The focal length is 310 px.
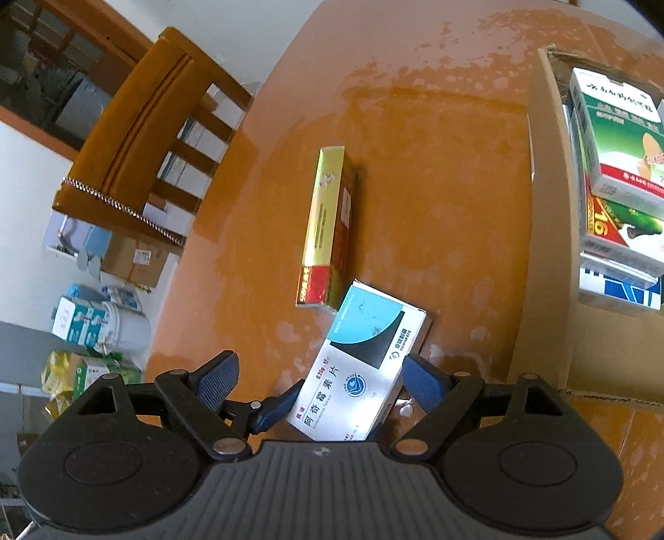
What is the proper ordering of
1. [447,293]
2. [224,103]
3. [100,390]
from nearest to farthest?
1. [100,390]
2. [447,293]
3. [224,103]

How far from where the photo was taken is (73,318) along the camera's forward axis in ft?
3.466

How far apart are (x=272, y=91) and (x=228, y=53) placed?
4.712 ft

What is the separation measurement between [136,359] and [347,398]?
1605 mm

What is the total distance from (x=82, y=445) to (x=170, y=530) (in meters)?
0.032

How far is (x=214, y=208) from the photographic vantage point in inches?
13.44

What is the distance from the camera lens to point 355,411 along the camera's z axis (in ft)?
0.640

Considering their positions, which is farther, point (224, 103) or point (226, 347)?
point (224, 103)

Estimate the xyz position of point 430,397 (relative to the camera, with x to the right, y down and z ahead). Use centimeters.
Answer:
(3.8, 4.0, 9.9)

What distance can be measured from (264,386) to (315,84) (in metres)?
0.357

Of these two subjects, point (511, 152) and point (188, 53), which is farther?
point (188, 53)

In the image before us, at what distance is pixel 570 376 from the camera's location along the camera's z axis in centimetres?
15.8

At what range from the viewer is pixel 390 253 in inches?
9.55

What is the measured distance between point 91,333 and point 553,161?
5.295ft

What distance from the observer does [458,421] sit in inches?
2.55

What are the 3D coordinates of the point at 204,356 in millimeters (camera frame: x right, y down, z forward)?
(-120, 72, 292)

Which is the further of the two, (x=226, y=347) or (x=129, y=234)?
(x=129, y=234)

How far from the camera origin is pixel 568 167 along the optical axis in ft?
0.337

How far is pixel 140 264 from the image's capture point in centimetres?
134.9

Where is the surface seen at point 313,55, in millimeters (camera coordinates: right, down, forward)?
(-12, -335, 359)

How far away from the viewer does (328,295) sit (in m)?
0.215

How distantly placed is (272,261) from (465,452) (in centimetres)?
25.3

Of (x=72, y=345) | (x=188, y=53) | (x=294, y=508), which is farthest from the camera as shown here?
(x=72, y=345)
